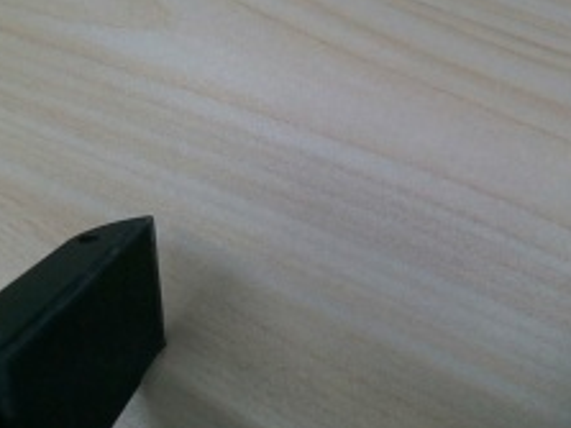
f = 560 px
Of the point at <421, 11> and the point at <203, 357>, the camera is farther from the point at <421, 11>.
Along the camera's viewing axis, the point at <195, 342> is 10.1 cm out.
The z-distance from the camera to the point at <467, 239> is 10.3 cm.
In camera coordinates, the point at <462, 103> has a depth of 11.7 cm.
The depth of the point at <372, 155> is 11.4 cm.
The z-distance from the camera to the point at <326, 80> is 12.4 cm.
